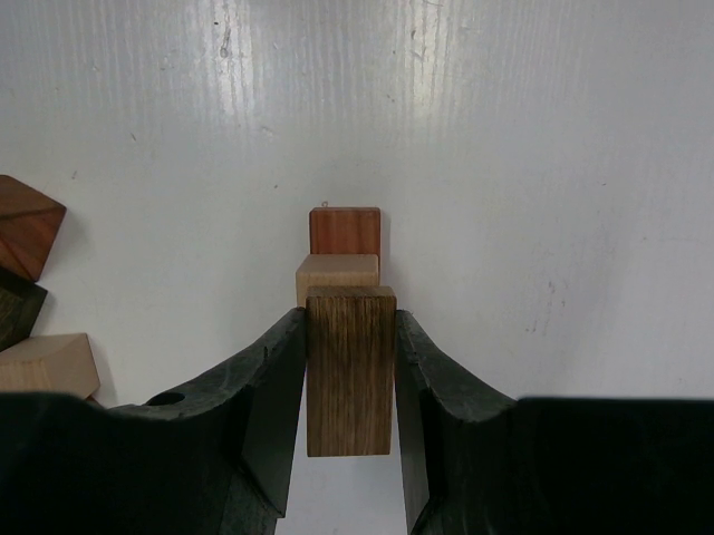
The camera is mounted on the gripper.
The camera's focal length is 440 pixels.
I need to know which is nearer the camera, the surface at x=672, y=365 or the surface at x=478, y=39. the surface at x=478, y=39
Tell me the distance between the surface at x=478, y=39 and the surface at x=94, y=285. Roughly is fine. 204 mm
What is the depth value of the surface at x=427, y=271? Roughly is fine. 201 mm
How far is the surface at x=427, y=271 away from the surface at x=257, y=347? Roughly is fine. 111 mm
